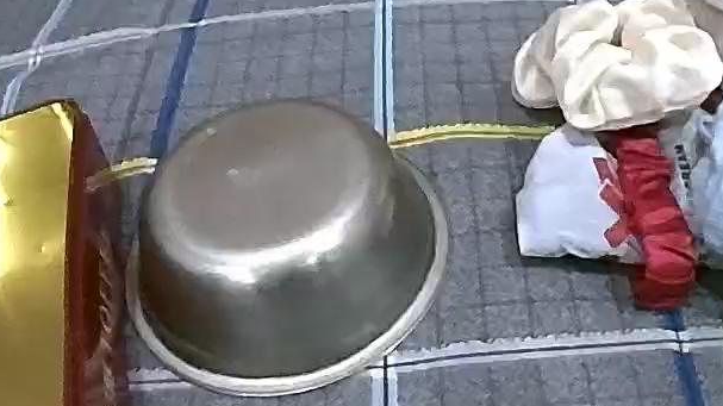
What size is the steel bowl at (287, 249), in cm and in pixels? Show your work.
Real span ≈ 11.2 cm
Edge pixels: (170, 368), (384, 140)
Span in the image = √((384 − 170)² + (368 − 140)²) = 313 px
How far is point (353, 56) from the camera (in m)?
0.343
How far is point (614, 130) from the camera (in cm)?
26.7
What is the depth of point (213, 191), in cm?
24.0
